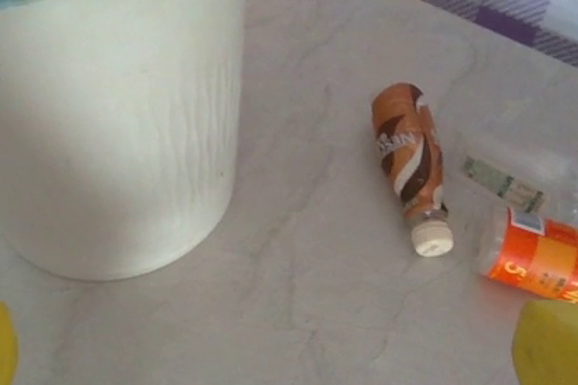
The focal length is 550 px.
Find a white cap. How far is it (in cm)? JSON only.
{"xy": [430, 236], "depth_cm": 44.8}
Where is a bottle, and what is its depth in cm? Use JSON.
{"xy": [536, 180], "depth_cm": 47.1}
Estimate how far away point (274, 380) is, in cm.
39.1
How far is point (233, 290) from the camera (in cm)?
44.2
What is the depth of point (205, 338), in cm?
41.3
